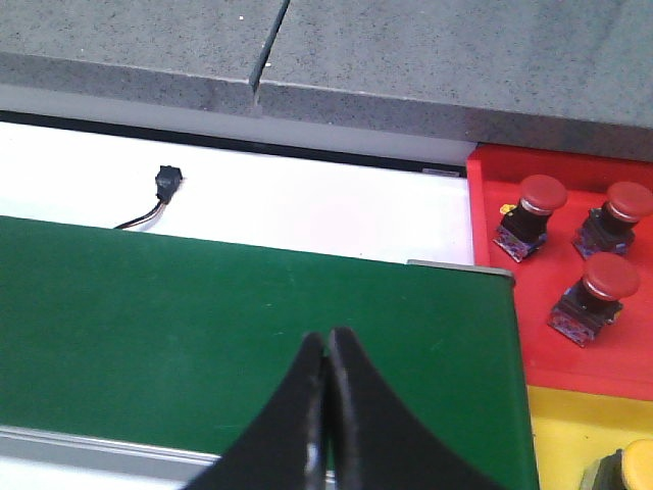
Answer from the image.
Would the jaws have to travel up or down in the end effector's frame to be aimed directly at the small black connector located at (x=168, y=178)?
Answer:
down
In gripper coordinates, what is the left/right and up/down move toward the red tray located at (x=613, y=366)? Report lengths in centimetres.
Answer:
right by 22.1 cm, then down by 16.5 cm
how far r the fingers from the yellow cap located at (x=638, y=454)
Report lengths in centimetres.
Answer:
20.9 cm
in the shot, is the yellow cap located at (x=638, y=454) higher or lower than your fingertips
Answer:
lower
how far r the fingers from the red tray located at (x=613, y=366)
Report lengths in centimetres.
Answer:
36.4 cm
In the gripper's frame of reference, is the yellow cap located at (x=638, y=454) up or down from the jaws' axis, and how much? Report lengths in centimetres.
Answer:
down by 11.4 cm
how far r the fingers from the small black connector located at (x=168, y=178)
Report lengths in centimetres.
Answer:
41.5 cm
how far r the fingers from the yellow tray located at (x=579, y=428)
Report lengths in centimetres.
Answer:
32.7 cm
